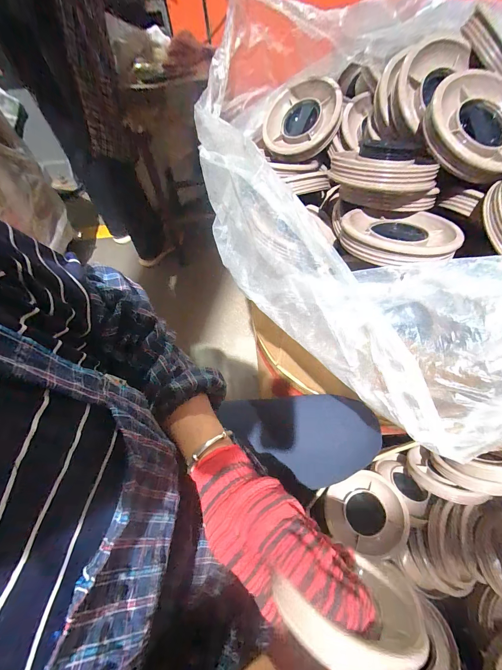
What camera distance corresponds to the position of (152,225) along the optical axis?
4.504ft

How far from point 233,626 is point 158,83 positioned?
1.11 m

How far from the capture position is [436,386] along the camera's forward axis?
0.24m

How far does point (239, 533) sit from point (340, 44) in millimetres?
616

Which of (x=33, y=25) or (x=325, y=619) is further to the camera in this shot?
(x=33, y=25)

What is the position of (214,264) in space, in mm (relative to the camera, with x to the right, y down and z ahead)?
(-164, -309, 1325)

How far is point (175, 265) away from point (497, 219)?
126.0 cm

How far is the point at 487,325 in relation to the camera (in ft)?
0.72

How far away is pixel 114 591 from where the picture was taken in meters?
0.17

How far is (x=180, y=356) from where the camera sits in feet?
1.12

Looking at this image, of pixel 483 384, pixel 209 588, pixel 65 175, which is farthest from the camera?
pixel 65 175

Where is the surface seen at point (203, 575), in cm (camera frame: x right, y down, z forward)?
(-5.6, 29.1, 30.8)

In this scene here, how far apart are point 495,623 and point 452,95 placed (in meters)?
0.69

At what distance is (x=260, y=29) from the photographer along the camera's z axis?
0.45 metres

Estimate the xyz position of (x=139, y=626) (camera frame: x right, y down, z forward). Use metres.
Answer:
(-0.078, 0.205, 0.179)

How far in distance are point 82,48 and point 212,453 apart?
112.4 cm

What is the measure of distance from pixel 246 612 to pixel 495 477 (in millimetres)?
391

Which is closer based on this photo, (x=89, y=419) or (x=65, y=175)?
(x=89, y=419)

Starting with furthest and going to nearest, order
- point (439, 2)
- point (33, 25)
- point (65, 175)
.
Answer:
point (65, 175), point (33, 25), point (439, 2)

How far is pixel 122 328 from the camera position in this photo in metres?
0.29

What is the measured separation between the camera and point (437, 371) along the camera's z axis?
0.23 m

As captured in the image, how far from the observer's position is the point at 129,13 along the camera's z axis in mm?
1256

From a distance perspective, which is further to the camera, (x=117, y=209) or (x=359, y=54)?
(x=117, y=209)
